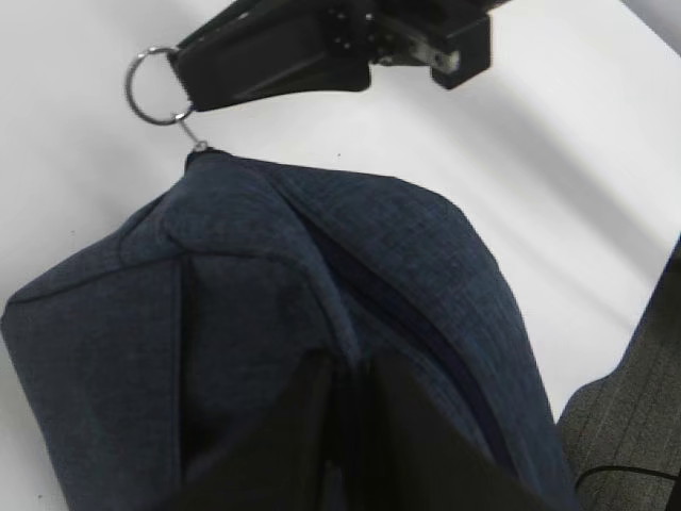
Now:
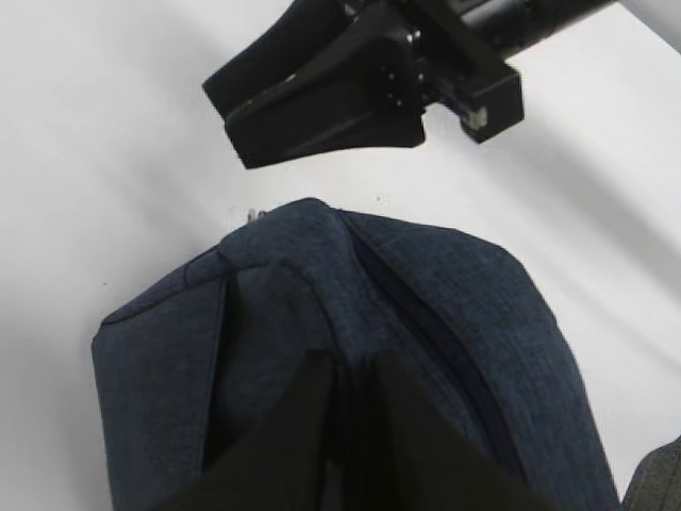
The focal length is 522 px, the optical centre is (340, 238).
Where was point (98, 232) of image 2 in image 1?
[75, 183]
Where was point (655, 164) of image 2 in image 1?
[613, 125]
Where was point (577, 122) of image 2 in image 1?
[540, 84]
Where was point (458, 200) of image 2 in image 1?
[423, 157]
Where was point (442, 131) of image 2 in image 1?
[410, 91]
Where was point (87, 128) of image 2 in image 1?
[62, 82]
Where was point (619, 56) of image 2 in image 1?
[584, 20]
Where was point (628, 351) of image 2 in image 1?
[577, 299]
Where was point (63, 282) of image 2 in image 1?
[43, 230]
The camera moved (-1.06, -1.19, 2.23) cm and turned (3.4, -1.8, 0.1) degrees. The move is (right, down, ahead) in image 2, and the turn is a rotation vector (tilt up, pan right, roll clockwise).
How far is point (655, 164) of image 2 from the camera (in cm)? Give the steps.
Same point in image 1: (613, 125)
Lens distortion: small
Without the rotation = (613, 125) rotated by (-3.4, 1.8, -0.1) degrees = (631, 155)
Parallax in x = 631 - 655 = -24 px
Pixels from centre = 631 - 340 = 291 px
Depth = (focal length · move right - pixels from centre · move ahead) / parallax = (522 · (-1.06) - 291 · 2.23) / (-24) = (-553.32 - 648.93) / (-24) = -1202.25 / (-24) = 50.1 cm
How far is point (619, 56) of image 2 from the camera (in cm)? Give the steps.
Same point in image 1: (584, 20)
Lens distortion: small
Without the rotation = (584, 20) rotated by (-3.4, 1.8, -0.1) degrees = (598, 52)
Parallax in x = 598 - 619 = -21 px
Pixels from centre = 598 - 340 = 258 px
Depth = (focal length · move right - pixels from centre · move ahead) / parallax = (522 · (-1.06) - 258 · 2.23) / (-21) = (-553.32 - 575.34) / (-21) = -1128.66 / (-21) = 53.7 cm
